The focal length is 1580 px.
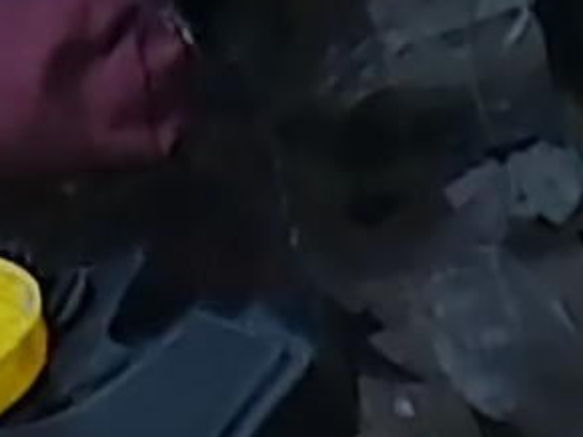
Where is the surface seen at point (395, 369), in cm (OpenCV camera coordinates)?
(12.0, 17.3, 181.6)

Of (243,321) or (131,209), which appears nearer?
(243,321)

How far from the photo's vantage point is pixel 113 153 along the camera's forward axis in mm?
665

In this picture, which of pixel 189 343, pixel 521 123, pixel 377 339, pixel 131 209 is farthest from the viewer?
pixel 521 123

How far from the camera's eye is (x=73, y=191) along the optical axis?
66.7 cm

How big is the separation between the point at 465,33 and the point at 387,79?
0.127 meters

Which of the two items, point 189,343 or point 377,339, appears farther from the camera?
point 377,339

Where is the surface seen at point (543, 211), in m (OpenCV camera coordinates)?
(0.333, -0.009, 2.065)

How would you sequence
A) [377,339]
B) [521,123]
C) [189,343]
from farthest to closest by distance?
[521,123]
[377,339]
[189,343]

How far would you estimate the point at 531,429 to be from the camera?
1685 mm

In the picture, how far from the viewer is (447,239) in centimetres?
190.3

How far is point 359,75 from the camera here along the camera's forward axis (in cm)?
212.6

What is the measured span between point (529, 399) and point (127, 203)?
1104 mm

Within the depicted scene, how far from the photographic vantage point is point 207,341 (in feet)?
1.578

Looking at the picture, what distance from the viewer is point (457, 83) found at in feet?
7.056

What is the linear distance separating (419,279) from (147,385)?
4.715ft

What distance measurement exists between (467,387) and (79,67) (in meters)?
1.147

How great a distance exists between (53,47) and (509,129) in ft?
5.158

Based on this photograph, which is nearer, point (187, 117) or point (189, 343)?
point (189, 343)

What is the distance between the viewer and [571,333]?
1757 millimetres

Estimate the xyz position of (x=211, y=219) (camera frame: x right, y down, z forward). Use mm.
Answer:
(-34, 0, 672)

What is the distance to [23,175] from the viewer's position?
0.661 meters

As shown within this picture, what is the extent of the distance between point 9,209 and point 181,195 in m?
0.071
